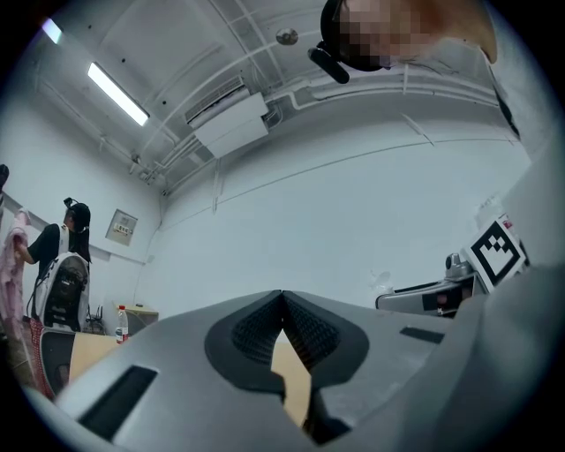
Distance, the point at (x=271, y=242) to the point at (x=307, y=160), in centimeters?
Answer: 93
Along the viewing direction, how far away is the point at (x=345, y=247), in centimeters?
Answer: 85
What distance separates the point at (x=307, y=160) from the camera, in centimeters?
Answer: 130
Give me the range from the camera to the point at (x=271, y=242). Use centimeters.
Answer: 108
For this image, determine the depth of the point at (x=237, y=140). Use centimeters.
Answer: 152
